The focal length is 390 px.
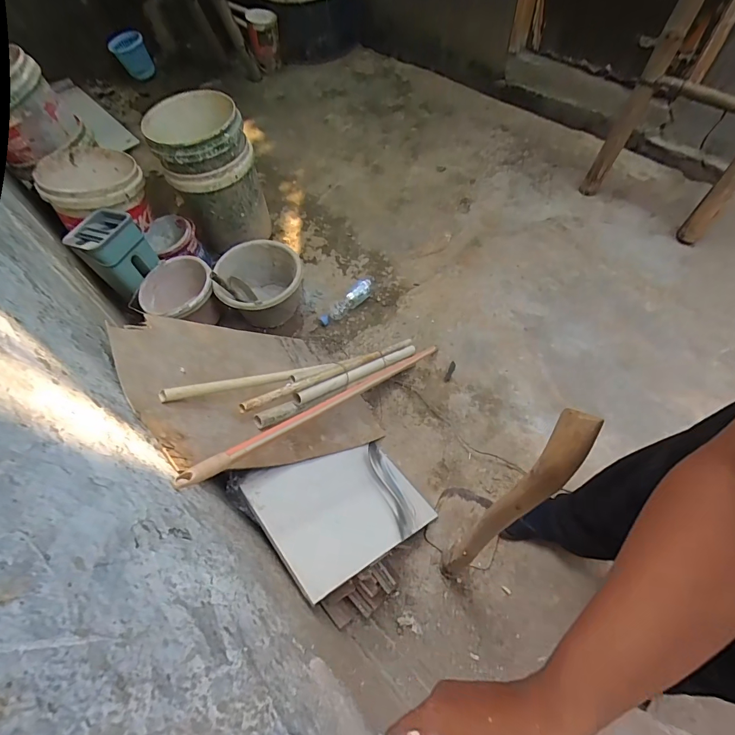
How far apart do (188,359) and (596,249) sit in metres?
1.590

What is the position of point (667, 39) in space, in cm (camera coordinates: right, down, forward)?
(102.3, -112.1, 131.5)

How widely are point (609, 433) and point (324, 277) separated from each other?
3.753 ft

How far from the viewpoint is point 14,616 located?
0.608ft

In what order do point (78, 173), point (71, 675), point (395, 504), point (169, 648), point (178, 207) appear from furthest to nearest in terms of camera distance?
point (178, 207), point (78, 173), point (395, 504), point (169, 648), point (71, 675)

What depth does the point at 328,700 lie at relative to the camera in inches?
16.75

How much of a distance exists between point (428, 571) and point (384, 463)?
0.293 m

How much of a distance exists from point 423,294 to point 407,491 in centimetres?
75.1

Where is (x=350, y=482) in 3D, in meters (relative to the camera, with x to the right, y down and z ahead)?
(-0.042, 0.276, 0.934)

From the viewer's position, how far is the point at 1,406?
12.09 inches

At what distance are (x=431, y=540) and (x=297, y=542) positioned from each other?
1.546 ft

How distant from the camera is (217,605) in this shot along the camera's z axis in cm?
37.0

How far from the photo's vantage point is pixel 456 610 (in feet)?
3.168

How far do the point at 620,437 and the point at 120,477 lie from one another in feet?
4.196

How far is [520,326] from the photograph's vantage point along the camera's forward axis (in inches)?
54.42

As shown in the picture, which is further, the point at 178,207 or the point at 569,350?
the point at 178,207

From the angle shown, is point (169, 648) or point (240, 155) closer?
point (169, 648)

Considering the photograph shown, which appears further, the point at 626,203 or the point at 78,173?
the point at 626,203

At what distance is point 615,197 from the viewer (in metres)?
1.729

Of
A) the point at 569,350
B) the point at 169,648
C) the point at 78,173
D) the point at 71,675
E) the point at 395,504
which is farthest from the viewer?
the point at 78,173

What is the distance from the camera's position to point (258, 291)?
61.04 inches

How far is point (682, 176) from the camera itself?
1.836 m

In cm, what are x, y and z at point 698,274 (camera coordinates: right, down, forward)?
(130.1, -36.6, 152.5)
